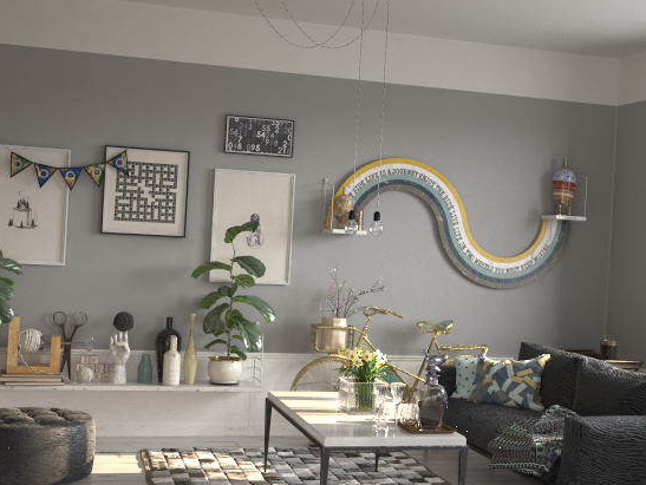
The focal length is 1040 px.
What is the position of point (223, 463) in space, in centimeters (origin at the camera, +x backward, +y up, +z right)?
(-650, -136, -61)

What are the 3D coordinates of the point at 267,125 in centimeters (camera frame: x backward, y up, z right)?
(-753, 84, -39)

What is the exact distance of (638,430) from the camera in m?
5.27

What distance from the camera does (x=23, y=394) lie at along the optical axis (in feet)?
23.6

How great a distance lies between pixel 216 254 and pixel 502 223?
2213 mm

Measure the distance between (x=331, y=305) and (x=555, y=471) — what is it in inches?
103

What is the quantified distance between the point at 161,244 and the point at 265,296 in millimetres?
824

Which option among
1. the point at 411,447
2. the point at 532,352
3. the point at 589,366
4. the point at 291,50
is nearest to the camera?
the point at 411,447

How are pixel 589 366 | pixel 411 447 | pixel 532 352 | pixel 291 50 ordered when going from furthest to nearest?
pixel 291 50 > pixel 532 352 > pixel 589 366 > pixel 411 447

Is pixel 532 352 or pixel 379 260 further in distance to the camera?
pixel 379 260

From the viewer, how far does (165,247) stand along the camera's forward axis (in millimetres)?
7397

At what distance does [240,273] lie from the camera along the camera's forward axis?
7.50m

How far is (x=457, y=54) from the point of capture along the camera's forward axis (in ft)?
25.9

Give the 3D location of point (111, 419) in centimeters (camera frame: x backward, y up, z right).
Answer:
(-733, -122, -145)

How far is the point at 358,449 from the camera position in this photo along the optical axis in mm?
4922

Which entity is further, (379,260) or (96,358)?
(379,260)

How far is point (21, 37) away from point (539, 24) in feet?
11.5

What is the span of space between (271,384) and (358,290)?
3.06ft

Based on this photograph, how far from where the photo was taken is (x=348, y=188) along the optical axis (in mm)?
7663

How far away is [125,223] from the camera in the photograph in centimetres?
731

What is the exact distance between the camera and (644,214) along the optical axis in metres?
7.74

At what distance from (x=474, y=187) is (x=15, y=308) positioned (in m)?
3.41

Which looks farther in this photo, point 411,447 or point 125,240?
point 125,240
